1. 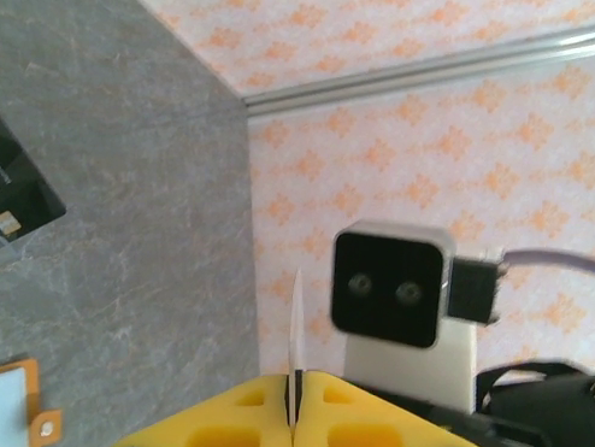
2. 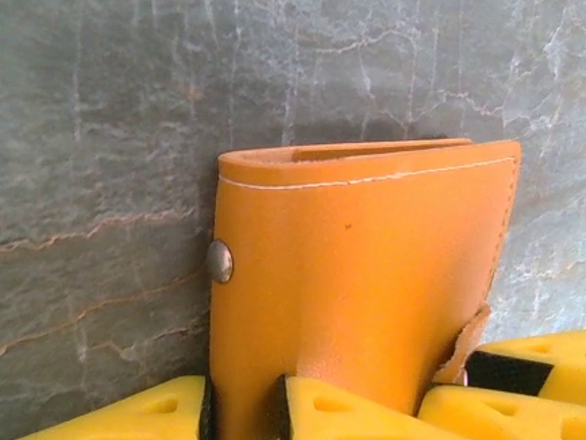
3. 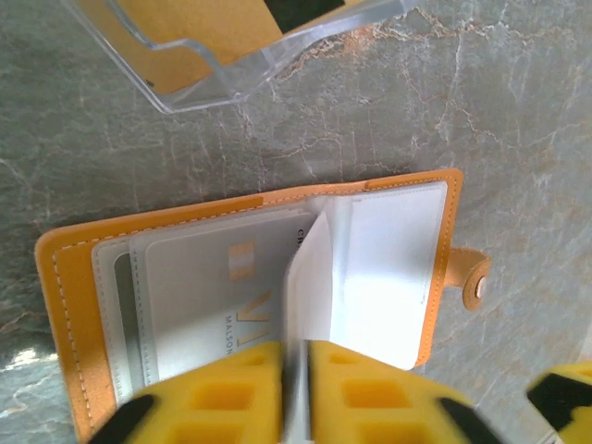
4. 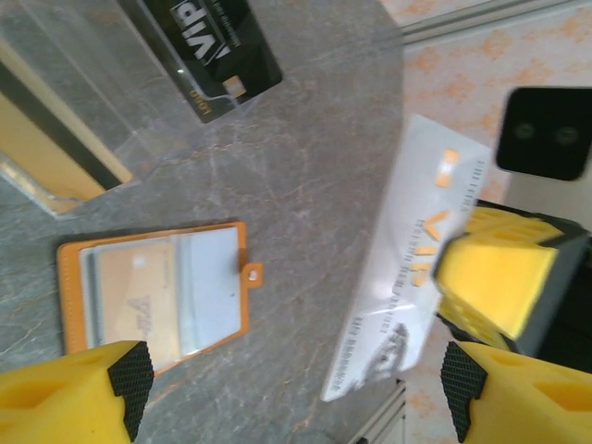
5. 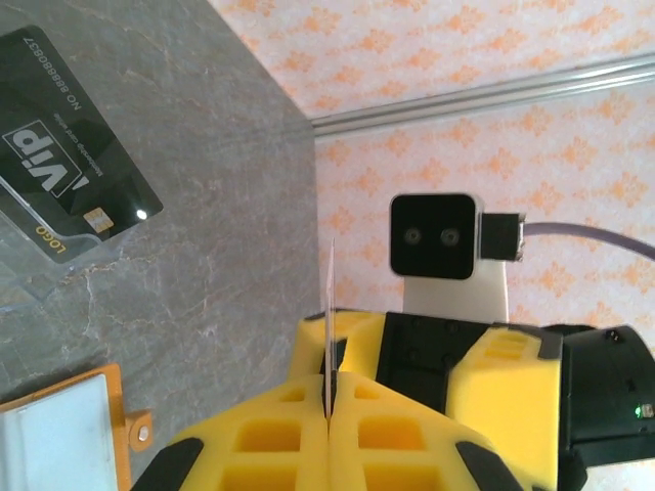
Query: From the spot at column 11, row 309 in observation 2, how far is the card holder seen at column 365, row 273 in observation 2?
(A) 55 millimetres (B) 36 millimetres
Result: A
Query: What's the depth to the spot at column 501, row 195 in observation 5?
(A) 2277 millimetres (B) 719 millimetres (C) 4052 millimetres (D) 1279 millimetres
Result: B
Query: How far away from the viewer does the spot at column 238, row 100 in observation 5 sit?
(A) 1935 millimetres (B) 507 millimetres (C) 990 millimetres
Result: B
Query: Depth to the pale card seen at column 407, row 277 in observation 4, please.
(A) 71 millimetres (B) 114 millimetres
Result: B
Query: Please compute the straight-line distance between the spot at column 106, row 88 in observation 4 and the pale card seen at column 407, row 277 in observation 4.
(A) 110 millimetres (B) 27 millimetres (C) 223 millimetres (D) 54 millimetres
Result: C
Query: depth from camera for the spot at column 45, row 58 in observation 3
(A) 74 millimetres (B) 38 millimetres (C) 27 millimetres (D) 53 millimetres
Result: A
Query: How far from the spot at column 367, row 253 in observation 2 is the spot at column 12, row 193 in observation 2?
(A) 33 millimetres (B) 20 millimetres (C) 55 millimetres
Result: C
